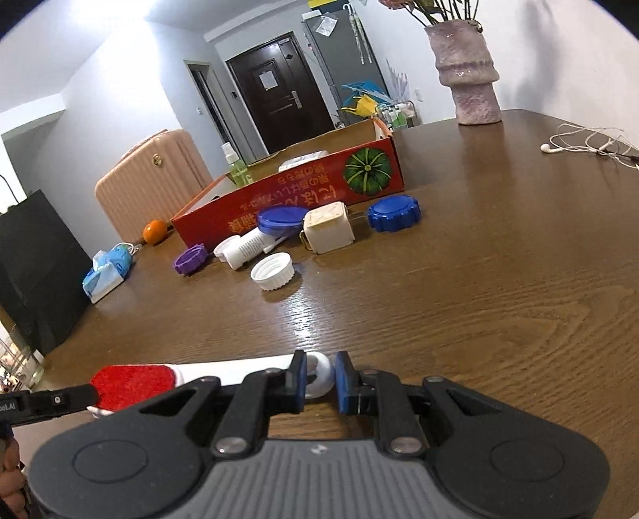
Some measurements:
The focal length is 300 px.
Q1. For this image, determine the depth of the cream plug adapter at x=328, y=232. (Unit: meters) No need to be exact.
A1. 0.28 meters.

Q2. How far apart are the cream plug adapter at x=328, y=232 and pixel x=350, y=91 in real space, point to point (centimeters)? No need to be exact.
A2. 290 centimeters.

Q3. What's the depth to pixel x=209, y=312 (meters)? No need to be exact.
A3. 0.29 meters.

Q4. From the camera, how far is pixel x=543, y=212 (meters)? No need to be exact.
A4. 0.21 meters.

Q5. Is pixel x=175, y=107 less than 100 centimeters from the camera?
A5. Nope.

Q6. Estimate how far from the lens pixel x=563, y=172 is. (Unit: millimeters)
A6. 248 millimeters.

